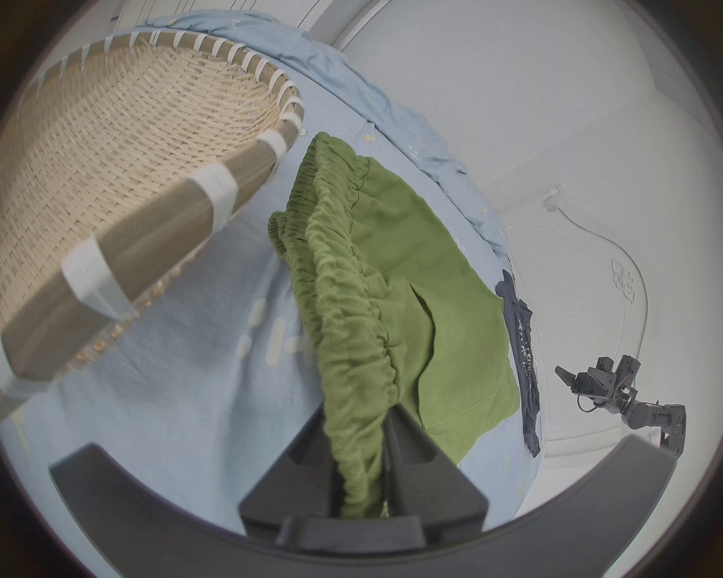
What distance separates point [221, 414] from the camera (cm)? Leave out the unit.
7.2

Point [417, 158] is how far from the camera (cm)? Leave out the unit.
44.4

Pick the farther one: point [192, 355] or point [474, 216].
point [474, 216]

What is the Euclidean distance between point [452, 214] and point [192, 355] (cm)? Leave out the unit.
56.8

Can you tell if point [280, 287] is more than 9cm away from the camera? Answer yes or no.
yes

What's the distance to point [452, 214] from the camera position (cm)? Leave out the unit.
47.6

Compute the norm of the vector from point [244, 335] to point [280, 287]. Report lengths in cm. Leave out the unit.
3.7

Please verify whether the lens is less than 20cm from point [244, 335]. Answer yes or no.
yes

